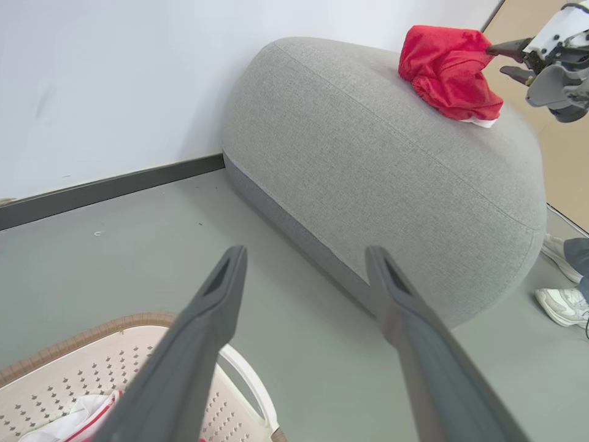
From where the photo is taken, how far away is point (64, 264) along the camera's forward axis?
45.1 cm

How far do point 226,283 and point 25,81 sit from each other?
428 mm

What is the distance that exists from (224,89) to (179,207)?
0.245 m

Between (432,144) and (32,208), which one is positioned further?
(32,208)

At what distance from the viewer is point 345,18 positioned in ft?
2.135

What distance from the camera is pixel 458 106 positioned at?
1.369 feet

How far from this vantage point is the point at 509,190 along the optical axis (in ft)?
1.220

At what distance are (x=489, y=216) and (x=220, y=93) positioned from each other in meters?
0.501

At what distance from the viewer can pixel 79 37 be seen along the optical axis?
1.152 feet

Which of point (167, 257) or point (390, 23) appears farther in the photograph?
point (390, 23)

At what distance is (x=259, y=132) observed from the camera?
1.701 feet

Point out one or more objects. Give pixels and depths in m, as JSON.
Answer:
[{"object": "bunched red garment", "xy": [447, 68], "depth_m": 0.410}, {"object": "seat", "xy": [380, 166], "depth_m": 0.414}]

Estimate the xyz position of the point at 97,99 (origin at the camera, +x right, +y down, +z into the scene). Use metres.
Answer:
(-0.274, -0.169, 0.423)

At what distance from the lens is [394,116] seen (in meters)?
0.411

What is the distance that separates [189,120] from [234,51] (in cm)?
14.8

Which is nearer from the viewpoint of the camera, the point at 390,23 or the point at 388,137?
the point at 388,137

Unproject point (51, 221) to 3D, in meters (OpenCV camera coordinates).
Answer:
(-0.386, 0.001, 0.488)

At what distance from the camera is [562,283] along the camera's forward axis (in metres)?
0.991
